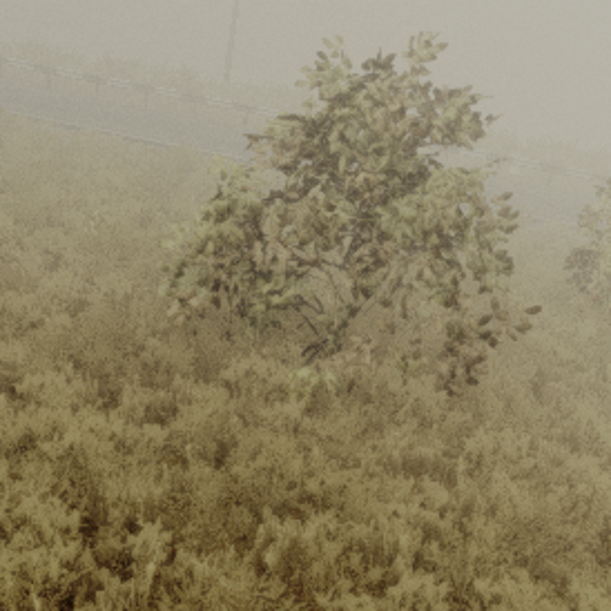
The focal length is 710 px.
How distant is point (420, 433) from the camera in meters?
6.88

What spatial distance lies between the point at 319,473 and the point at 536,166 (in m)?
22.7

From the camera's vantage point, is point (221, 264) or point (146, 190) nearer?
point (221, 264)

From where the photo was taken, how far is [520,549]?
545 centimetres

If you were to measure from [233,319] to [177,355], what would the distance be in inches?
61.7

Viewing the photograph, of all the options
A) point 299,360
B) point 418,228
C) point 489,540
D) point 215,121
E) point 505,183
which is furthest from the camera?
point 215,121

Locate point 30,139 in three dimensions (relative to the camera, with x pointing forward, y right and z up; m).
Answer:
(17.51, -6.11, 3.80)

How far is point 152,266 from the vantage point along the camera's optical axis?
10438 millimetres

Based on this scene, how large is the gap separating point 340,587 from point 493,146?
91.8 ft

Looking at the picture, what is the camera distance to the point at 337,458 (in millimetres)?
6396

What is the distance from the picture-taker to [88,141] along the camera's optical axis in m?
19.2

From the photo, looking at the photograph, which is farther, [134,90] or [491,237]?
[134,90]

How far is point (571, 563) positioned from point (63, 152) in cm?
1478

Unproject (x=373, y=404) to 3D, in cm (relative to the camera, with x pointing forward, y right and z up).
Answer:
(733, 74, -102)

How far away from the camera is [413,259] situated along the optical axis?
24.8 feet

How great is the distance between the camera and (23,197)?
1332 cm

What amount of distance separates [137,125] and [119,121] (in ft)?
2.21

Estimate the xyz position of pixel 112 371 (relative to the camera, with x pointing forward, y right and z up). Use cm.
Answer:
(702, -173, -61)

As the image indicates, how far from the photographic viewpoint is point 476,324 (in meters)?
7.43

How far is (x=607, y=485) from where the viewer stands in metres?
5.73

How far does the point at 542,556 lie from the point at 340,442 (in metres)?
2.10

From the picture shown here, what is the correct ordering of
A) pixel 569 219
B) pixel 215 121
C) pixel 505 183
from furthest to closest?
pixel 215 121 > pixel 505 183 > pixel 569 219
